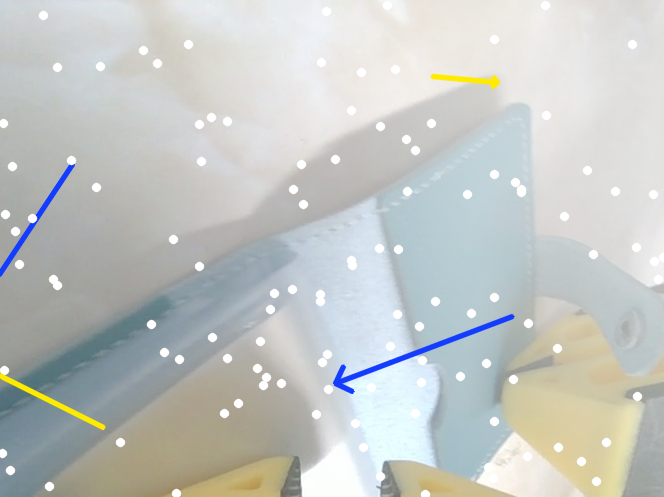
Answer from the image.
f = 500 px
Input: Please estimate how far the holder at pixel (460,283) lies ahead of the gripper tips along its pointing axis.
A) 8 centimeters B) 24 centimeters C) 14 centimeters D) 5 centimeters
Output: D
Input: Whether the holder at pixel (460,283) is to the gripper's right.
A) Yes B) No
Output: A
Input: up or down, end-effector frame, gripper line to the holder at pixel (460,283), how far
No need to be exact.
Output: 2 centimeters up
